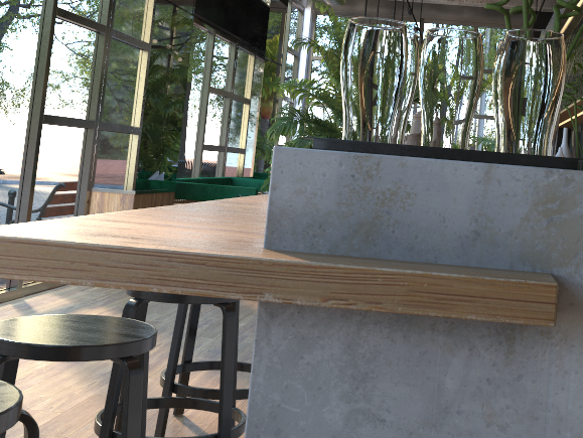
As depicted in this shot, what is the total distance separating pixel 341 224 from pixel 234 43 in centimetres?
1064

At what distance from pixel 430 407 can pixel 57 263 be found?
0.55m

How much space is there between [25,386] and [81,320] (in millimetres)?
2227

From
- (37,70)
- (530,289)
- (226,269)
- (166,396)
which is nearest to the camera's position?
(530,289)

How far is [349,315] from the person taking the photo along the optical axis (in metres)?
1.34

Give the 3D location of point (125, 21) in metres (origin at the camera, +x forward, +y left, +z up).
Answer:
(7.88, 1.43, 1.70)

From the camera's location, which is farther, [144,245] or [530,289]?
[144,245]

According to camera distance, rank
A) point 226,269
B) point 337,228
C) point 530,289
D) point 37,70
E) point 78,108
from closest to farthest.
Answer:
point 530,289
point 226,269
point 337,228
point 37,70
point 78,108

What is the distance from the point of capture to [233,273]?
4.08 ft

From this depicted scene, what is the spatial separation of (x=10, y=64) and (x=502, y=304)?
596 centimetres

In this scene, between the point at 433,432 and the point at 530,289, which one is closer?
the point at 530,289

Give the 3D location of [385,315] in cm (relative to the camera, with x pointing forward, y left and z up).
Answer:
(133, -14, -14)

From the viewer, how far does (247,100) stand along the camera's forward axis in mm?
11800

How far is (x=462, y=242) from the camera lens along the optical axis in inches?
51.1

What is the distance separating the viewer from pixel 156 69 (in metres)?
8.04

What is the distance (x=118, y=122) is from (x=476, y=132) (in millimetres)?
8804

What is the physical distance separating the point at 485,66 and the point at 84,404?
1217 cm

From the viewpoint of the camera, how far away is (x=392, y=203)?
1315 mm

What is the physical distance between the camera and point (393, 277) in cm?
120

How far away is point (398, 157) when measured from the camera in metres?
1.31

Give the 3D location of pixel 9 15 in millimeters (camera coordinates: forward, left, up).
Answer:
(6452, 1934, 1417)

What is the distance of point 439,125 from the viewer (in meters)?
1.38

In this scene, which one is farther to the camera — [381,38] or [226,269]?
[381,38]
